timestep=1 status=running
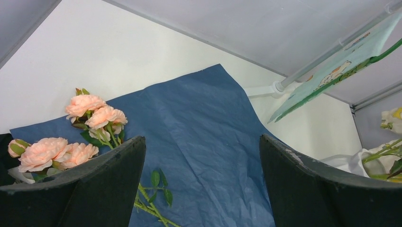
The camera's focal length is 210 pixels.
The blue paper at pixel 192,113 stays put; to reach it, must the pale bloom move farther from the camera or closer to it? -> farther
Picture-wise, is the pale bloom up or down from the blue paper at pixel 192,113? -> down
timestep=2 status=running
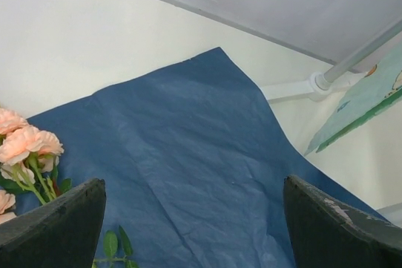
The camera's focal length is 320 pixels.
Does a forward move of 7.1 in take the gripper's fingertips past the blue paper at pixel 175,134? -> no
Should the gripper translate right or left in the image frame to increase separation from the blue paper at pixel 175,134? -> right
